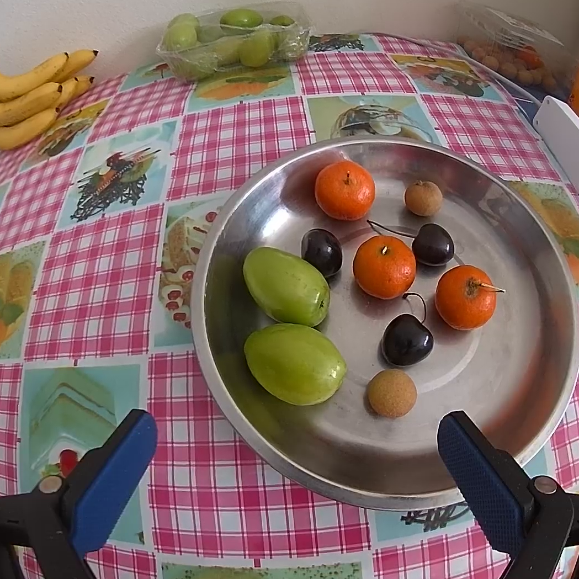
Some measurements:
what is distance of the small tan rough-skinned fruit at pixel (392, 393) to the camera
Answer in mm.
about 164mm
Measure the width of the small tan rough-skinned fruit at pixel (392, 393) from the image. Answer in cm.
about 2.6cm
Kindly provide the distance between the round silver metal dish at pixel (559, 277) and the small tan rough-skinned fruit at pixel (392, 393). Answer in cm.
about 13.6cm
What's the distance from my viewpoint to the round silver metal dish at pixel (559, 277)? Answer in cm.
about 16.8cm
